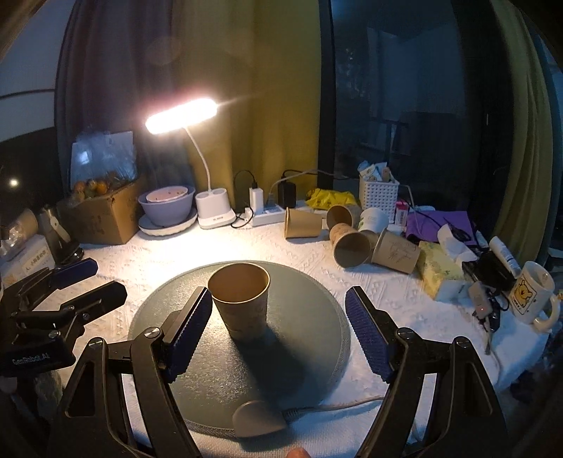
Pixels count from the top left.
**Question:** Does the cardboard box near 106,215 lie farther from the camera than the lit desk lamp near 211,208?
Options: Yes | No
**Answer:** No

**Question:** Need depth of the tissue pack near 440,271 from the camera.
Options: 54.0 centimetres | 27.8 centimetres | 14.3 centimetres
**Answer:** 27.8 centimetres

**Question:** If I'm looking through this camera, how far away is the mat near 299,359?
Options: 10.9 centimetres | 7.7 centimetres | 15.6 centimetres | 22.3 centimetres
**Answer:** 22.3 centimetres

